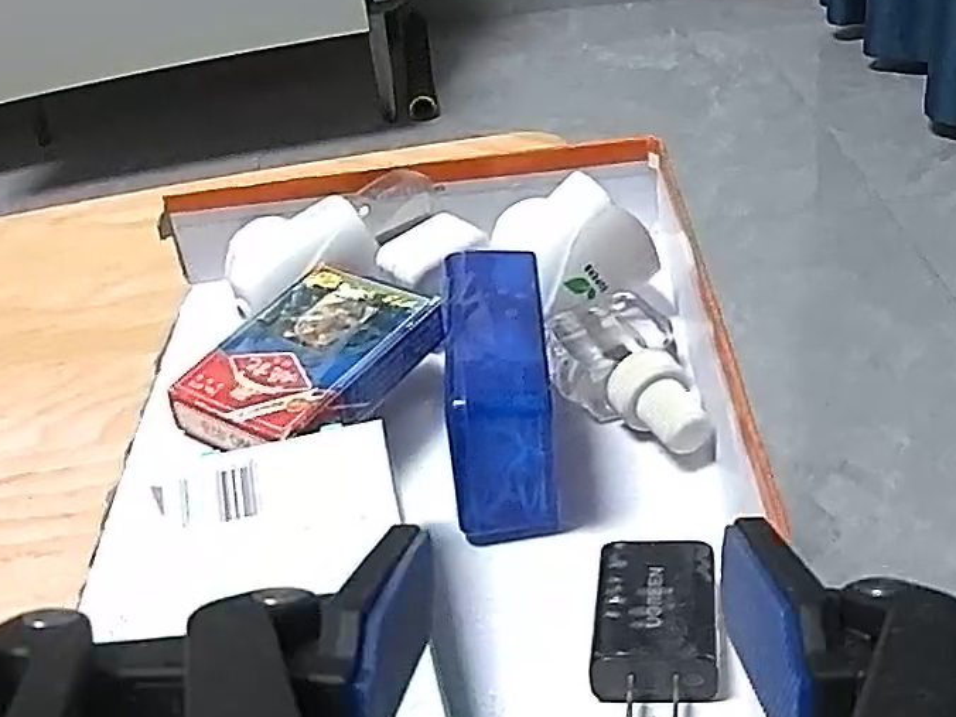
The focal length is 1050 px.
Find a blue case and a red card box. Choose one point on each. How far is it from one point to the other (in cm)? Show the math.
Blue case: pixel (504, 413), depth ~ 33.1 cm
Red card box: pixel (306, 357), depth ~ 37.1 cm
Difference across the image ~ 7.6 cm
Depth difference = 37.1 - 33.1 = 4.0 cm
Distance = sqrt(difference across the image**2 + depth difference**2) = sqrt(7.6**2 + 4.0**2) = 8.6 cm
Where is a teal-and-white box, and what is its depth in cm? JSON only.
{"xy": [270, 505], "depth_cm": 30.7}
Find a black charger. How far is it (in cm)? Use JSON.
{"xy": [659, 618], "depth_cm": 31.0}
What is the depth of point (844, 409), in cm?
99.2
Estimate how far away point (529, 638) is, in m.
0.32
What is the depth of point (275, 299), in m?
0.42
